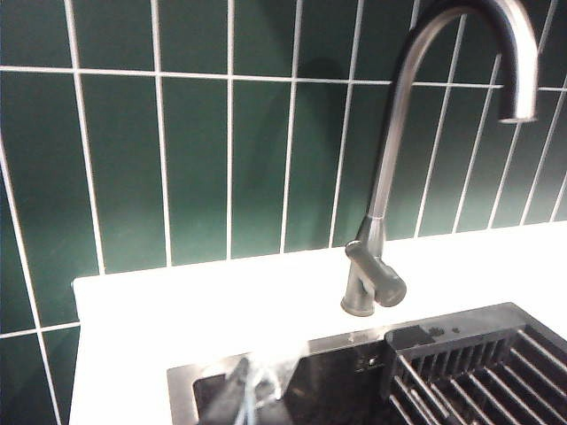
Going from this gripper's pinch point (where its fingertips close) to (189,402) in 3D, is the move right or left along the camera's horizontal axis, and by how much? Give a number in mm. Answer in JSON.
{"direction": "left", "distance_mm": 91}

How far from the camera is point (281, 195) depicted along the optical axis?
53.6 cm

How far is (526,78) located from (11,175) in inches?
18.65

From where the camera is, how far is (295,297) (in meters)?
0.57

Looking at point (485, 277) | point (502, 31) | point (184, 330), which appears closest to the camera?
point (502, 31)

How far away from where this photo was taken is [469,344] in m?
0.52

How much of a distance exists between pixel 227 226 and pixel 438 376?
0.34 meters

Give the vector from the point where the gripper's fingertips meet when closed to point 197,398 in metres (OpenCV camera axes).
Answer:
(-0.085, 0.148, 0.310)

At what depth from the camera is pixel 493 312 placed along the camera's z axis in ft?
1.87

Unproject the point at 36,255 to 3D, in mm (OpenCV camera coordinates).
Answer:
(-287, 47, 455)

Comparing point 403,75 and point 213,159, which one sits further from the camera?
point 213,159

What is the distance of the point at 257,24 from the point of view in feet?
1.45

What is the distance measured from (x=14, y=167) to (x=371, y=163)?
1.400 ft

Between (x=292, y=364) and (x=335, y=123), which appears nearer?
(x=292, y=364)

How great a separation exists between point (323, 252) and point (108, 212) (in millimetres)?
294

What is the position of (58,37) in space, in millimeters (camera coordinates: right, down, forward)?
(-222, -168, 385)

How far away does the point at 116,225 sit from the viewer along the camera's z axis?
0.47 meters

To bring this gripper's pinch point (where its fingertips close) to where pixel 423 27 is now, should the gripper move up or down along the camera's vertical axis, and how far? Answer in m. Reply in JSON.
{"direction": "up", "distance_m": 0.217}

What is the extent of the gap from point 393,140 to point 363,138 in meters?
0.09

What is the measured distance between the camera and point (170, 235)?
1.650 ft

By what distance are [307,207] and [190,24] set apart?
0.875ft

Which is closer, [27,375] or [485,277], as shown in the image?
[27,375]

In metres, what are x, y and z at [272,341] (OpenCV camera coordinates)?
(-0.023, 0.156, 0.489)

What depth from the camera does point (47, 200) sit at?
0.44 meters

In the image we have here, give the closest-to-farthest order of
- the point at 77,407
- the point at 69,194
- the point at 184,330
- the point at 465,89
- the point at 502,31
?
the point at 502,31 < the point at 77,407 < the point at 69,194 < the point at 184,330 < the point at 465,89

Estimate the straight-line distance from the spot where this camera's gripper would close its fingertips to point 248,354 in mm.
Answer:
386

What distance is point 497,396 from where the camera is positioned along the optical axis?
1.746 feet
